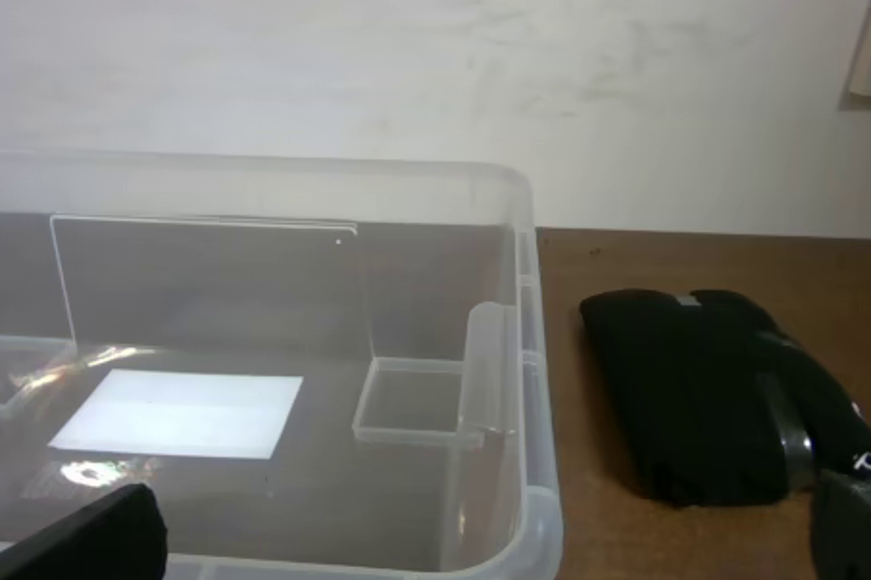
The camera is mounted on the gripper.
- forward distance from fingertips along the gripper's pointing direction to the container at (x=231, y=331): 29 cm.
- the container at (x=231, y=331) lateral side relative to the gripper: Left.
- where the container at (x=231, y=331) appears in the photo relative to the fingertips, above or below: Above.
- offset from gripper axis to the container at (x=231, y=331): 15 cm to the left, then 12 cm down.
